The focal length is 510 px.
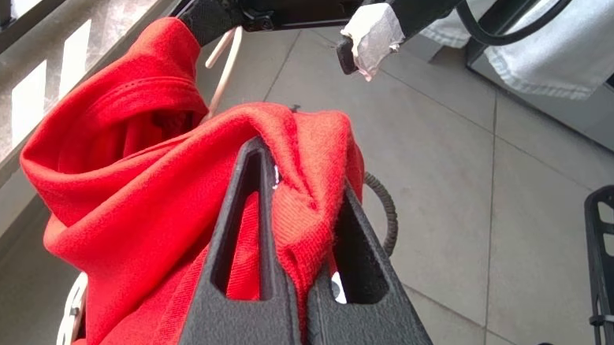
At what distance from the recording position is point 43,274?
74.3cm

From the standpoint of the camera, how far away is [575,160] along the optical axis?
1671 millimetres

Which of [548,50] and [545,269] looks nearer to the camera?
[548,50]

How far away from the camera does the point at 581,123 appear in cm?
174.0

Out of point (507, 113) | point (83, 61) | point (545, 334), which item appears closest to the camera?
point (83, 61)

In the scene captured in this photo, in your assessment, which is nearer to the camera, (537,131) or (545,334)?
(545,334)

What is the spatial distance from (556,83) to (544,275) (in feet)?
2.27

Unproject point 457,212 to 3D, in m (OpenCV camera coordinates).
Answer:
(0.357, 0.095, 1.303)

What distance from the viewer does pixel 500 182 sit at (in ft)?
4.74

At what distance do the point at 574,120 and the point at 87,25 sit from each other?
5.127 feet

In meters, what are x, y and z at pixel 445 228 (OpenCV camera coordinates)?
(0.317, 0.129, 1.253)

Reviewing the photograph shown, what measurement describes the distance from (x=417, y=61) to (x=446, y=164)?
390mm

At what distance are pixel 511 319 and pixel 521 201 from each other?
377 millimetres

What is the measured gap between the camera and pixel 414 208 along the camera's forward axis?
48.93 inches

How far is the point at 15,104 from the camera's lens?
0.55 m

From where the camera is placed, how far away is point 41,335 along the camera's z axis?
0.70 m

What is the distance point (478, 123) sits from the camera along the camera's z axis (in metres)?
1.56

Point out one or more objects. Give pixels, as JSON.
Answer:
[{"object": "garment", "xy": [143, 195]}]
